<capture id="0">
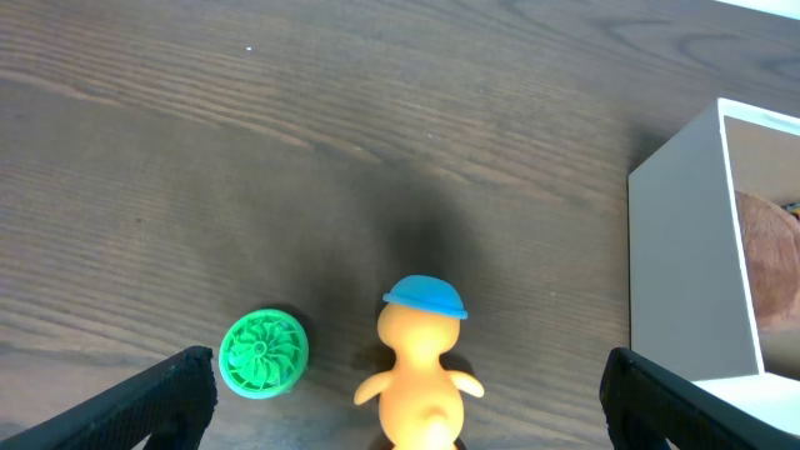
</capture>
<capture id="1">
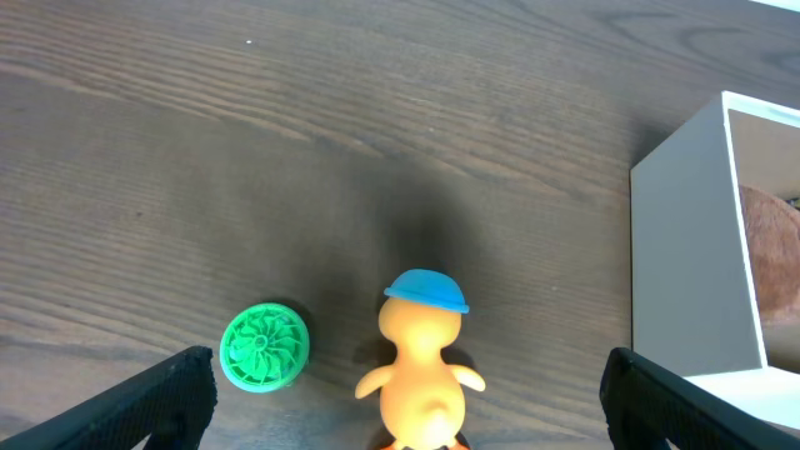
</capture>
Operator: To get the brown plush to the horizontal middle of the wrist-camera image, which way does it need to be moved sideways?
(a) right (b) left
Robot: b
